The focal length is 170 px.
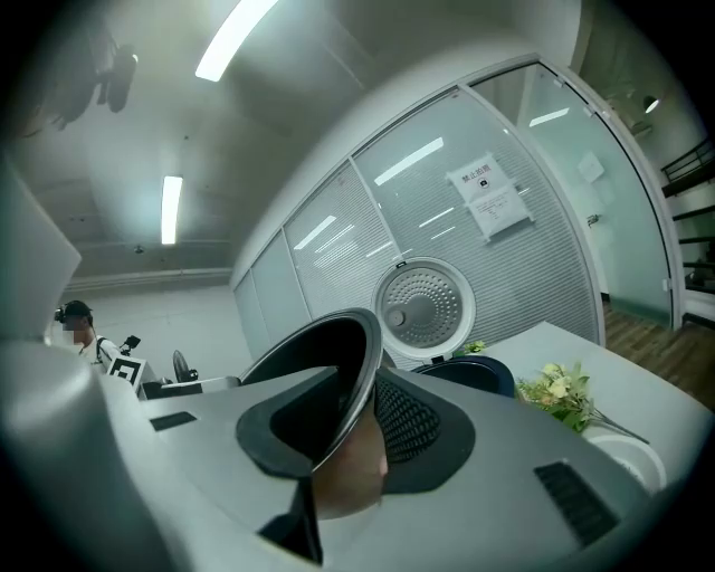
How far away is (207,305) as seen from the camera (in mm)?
2482

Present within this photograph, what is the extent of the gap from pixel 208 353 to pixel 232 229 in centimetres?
223.6

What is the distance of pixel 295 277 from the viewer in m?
1.743

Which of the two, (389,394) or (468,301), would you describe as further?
(468,301)

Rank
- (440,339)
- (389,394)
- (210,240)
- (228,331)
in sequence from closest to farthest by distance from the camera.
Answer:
1. (389,394)
2. (440,339)
3. (210,240)
4. (228,331)

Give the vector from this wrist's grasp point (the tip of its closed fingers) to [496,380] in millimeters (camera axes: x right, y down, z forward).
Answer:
(255, 115, 111)

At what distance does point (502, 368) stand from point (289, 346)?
1.164 ft

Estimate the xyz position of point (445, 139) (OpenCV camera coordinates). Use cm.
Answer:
(60.3, -97.4, 83.2)

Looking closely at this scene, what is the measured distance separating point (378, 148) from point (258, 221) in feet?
5.977

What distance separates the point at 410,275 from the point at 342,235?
1039mm

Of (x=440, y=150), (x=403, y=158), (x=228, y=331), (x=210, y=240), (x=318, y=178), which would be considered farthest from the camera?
(x=228, y=331)

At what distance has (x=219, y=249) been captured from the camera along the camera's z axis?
255.2 centimetres

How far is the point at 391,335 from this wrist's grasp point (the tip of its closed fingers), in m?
0.372

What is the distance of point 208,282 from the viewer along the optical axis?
8.566 ft

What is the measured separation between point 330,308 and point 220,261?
2778 millimetres

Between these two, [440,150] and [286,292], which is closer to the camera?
[440,150]

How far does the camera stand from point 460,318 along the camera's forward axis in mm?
366

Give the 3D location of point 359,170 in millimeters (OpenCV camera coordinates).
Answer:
(35, -929, 1212)

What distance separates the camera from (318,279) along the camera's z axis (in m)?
1.551

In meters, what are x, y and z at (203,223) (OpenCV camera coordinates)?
(-2.489, -1.002, 2.128)

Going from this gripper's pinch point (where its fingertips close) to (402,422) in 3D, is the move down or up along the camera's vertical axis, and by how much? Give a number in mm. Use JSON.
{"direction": "down", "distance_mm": 23}

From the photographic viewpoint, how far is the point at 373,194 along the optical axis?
1.170 m

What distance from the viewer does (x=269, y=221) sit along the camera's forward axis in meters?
1.930

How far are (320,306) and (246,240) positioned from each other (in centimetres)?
179.2

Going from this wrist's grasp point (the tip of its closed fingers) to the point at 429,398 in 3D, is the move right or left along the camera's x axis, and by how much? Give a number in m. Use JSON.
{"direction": "right", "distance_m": 0.042}

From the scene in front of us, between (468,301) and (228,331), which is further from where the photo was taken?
(228,331)

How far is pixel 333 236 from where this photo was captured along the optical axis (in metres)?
1.414
